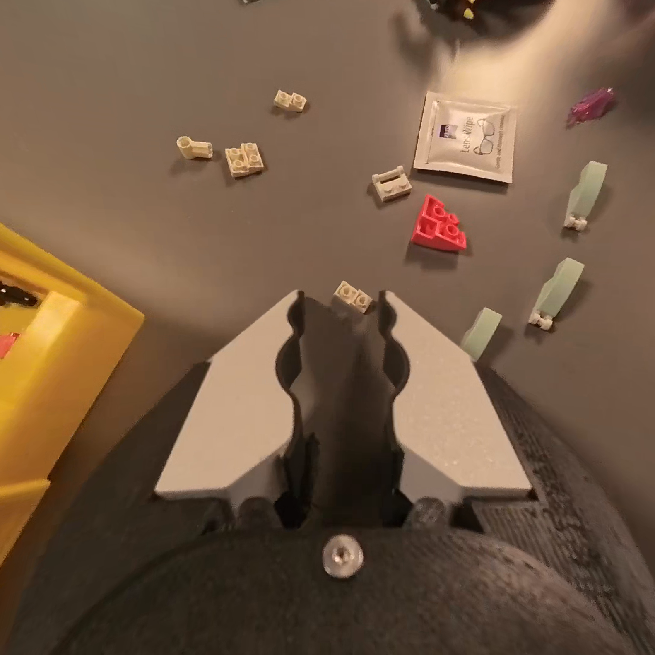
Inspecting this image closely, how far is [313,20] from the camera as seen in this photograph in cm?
20.9

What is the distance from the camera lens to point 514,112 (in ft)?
0.58

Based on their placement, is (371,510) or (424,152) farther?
(424,152)

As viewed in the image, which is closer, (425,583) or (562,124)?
(425,583)

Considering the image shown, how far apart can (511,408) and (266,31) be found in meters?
0.25

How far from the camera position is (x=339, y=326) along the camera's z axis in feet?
0.50

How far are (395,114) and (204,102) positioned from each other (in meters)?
0.11

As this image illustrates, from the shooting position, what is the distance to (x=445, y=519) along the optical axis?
2.32 inches

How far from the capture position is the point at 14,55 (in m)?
0.21

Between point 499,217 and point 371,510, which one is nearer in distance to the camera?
point 371,510

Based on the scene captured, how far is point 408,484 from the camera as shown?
7.1 centimetres

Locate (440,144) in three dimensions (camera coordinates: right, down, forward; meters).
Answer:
(0.061, -0.096, 0.174)

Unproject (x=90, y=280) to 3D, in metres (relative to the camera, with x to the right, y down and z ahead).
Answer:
(-0.069, -0.013, 0.104)

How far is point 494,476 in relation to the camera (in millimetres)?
63

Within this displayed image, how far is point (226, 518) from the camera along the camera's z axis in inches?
2.52

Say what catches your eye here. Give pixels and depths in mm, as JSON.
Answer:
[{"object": "shiny foil sachet", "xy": [465, 138], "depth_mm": 173}, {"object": "worktop", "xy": [121, 104], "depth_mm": 198}]

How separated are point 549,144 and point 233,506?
218 millimetres

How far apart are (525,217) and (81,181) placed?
229 millimetres
